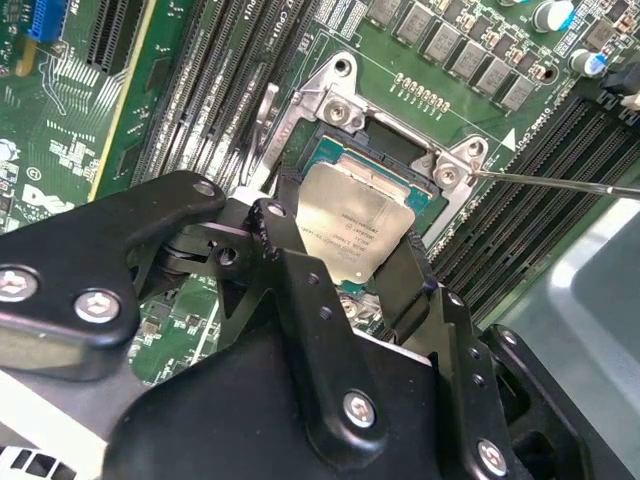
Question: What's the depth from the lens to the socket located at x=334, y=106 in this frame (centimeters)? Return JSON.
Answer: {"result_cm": 13.2}

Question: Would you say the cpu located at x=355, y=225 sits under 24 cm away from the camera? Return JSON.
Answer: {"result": true}

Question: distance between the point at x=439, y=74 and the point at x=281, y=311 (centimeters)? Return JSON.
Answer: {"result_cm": 9.8}

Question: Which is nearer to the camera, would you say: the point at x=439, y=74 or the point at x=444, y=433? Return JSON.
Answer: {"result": "point at x=444, y=433"}

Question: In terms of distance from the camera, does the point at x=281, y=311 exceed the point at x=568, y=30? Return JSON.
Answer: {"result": false}

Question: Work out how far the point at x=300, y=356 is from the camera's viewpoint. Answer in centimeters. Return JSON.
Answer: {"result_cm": 7.1}

